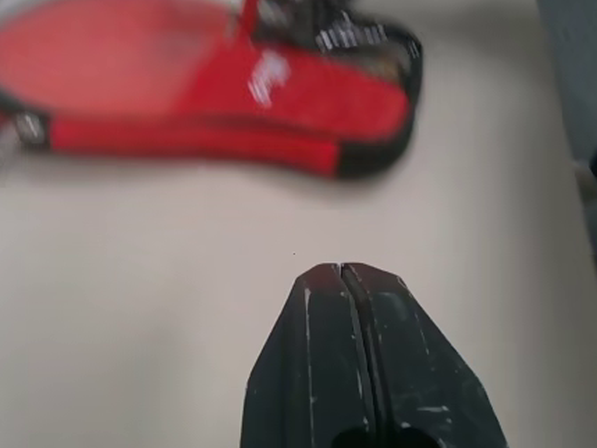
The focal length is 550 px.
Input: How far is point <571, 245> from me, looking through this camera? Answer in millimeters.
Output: 271mm
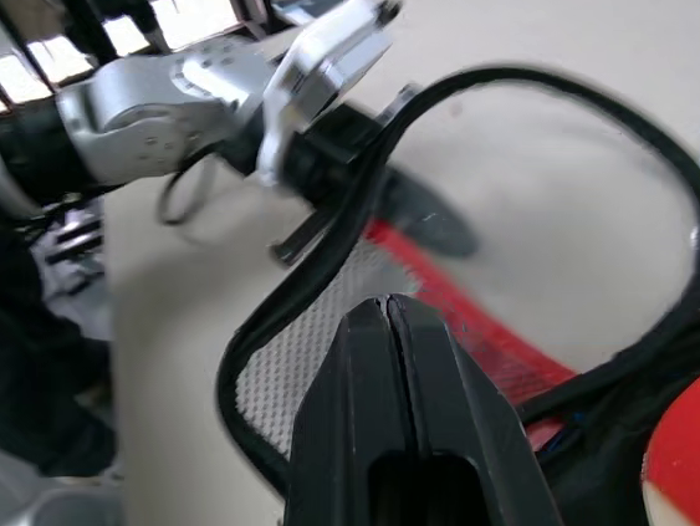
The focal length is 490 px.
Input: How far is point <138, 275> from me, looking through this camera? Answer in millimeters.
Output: 326mm
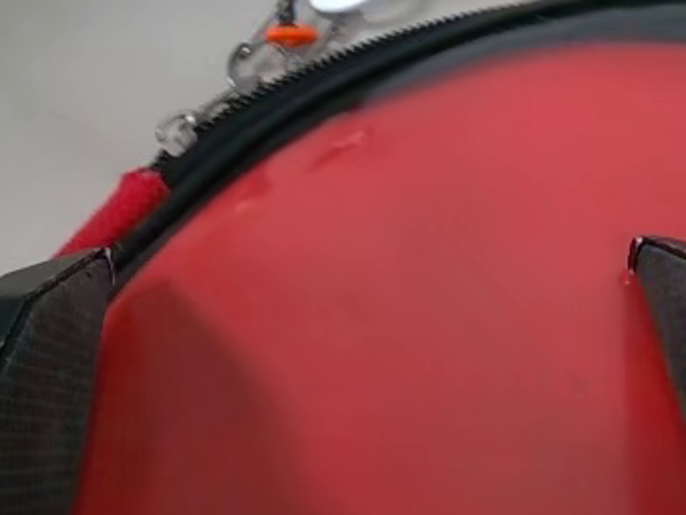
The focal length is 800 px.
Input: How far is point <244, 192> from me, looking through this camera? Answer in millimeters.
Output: 113mm
